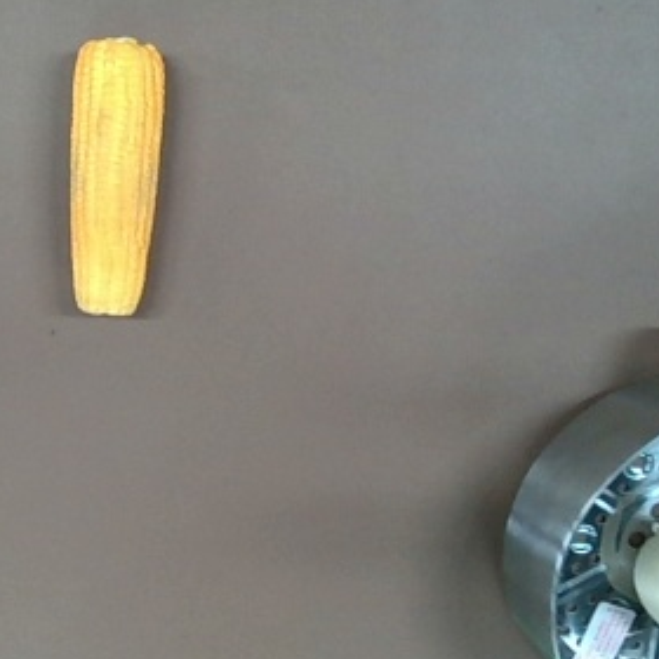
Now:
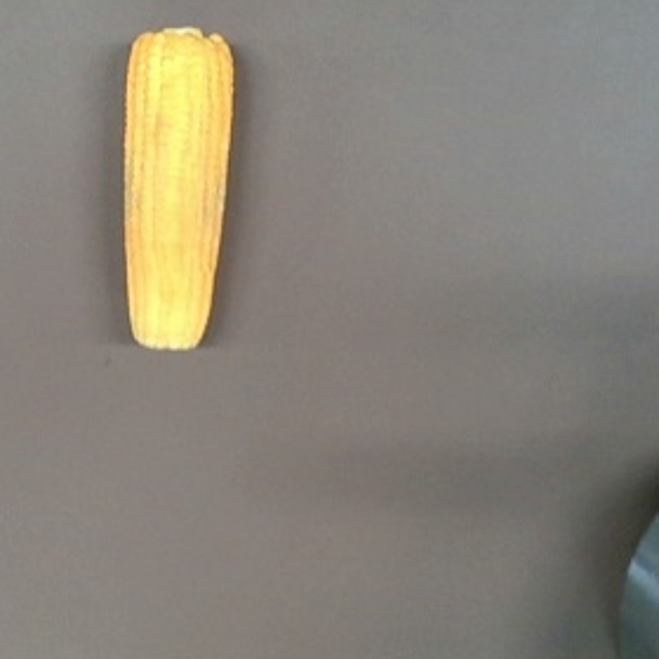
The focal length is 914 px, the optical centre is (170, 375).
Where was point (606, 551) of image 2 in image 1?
[487, 508]
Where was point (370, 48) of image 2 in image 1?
[280, 61]
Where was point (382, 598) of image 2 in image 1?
[297, 549]
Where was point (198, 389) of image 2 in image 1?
[133, 357]
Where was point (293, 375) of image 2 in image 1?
[216, 344]
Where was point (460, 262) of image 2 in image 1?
[358, 246]
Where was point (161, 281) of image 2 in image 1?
[101, 253]
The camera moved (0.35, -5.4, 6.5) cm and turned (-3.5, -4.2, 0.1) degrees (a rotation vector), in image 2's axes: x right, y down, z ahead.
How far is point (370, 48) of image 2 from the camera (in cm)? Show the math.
In image 1: (280, 61)
Lens distortion: small
With the camera's turn undone = (280, 61) rotated by (3.5, 4.2, -0.1) degrees = (352, -7)
Disparity in y = -7 - 48 = -55 px
Pixels from centre = -7 - 375 = -382 px
Depth = (focal length × move down - pixels from centre × move ahead) / disparity = (914 × (-5.4) - (-382) × 6.5) / (-55) = (-4935.6 - (-2483)) / (-55) = -2452.6 / (-55) = 44.6 cm
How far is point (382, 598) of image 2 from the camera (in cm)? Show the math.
In image 1: (297, 549)
Lens distortion: small
With the camera's turn undone = (297, 549) rotated by (3.5, 4.2, -0.1) degrees = (365, 493)
Disparity in y = 493 - 598 = -105 px
Pixels from centre = 493 - 375 = 118 px
Depth = (focal length × move down - pixels from centre × move ahead) / disparity = (914 × (-5.4) - 118 × 6.5) / (-105) = (-4935.6 - 767) / (-105) = -5702.6 / (-105) = 54.3 cm
